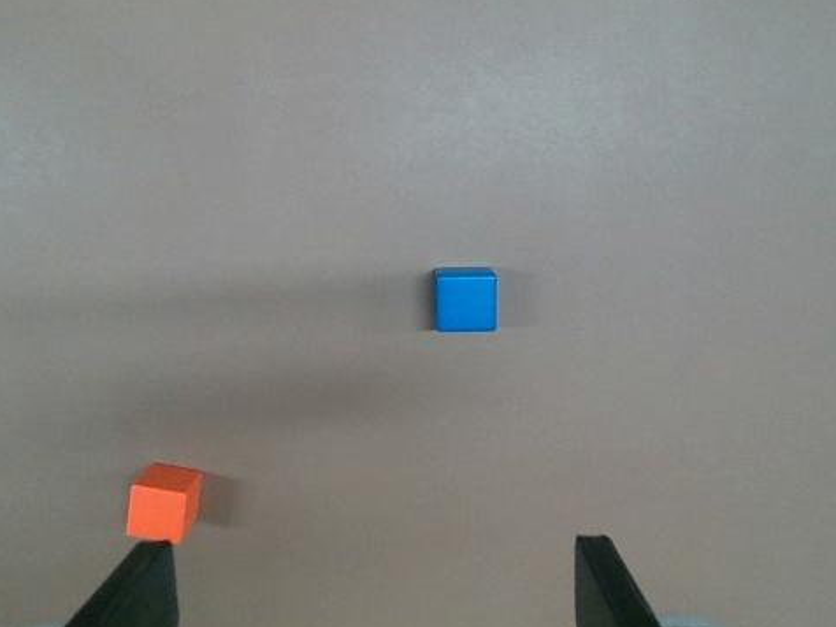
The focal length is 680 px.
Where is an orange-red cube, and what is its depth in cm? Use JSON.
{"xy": [164, 501], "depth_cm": 59.7}
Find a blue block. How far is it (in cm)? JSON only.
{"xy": [464, 288], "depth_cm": 56.5}
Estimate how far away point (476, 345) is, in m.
0.621
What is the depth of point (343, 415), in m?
0.632
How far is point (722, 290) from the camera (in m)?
0.613
